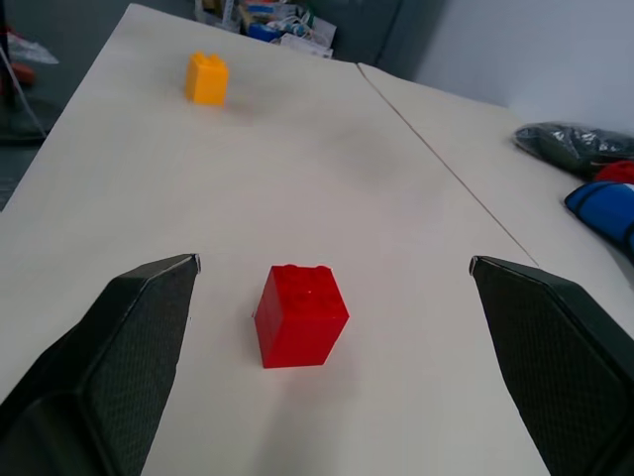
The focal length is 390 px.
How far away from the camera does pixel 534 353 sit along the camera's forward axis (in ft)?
0.241

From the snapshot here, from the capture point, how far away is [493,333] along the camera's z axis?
0.090 metres

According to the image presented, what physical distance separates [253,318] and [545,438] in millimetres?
144

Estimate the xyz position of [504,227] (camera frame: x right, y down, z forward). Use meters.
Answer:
(0.185, -0.009, 0.374)

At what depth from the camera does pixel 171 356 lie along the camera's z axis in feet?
0.268

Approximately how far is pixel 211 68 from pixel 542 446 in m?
0.373

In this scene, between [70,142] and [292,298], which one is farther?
[70,142]

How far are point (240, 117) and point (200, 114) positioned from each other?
0.039 metres

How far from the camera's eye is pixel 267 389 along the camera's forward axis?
167mm

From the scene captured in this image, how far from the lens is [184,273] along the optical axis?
0.091 meters

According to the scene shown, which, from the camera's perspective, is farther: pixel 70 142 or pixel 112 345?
pixel 70 142

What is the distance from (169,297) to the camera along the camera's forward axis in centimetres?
8.1

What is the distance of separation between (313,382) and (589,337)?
0.133 m

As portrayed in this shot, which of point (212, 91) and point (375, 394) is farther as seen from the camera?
point (212, 91)

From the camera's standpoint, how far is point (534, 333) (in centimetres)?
7.4

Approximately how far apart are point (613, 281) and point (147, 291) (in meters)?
0.419

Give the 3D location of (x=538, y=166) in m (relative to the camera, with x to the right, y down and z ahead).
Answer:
(0.337, -0.105, 0.578)

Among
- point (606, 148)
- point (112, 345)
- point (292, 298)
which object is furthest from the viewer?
point (606, 148)

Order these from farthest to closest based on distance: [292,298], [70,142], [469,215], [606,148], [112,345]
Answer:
[606,148], [469,215], [70,142], [292,298], [112,345]

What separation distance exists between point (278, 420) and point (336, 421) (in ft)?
0.082

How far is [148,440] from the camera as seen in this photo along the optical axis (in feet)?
0.228

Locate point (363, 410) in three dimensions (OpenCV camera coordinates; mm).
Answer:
(23, 77, 173)

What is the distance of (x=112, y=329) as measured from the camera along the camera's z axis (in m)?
0.061
